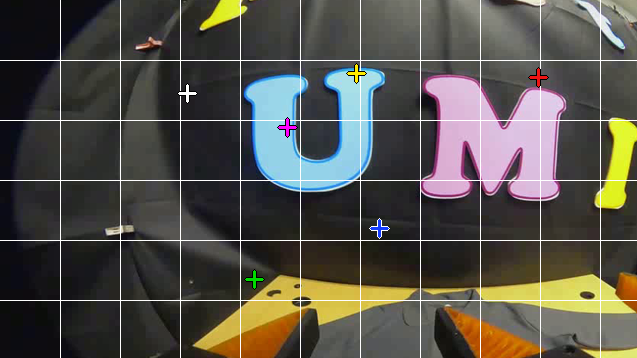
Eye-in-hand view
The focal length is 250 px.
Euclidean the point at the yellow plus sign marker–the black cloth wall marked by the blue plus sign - 420mm.
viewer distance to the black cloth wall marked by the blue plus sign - 565mm.
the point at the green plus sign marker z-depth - 729mm.
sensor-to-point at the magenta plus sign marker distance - 569mm.
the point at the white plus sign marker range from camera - 654mm.
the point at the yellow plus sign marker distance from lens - 511mm.
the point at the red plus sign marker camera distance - 360mm.
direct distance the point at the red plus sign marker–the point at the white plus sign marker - 964mm.
